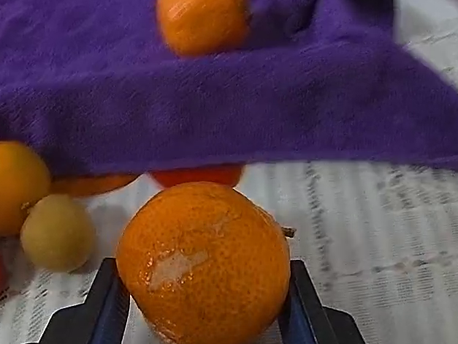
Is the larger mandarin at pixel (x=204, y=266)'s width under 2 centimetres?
no
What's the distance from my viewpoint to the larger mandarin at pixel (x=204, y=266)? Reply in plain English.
The larger mandarin at pixel (x=204, y=266) appears at a camera distance of 9.2 centimetres.
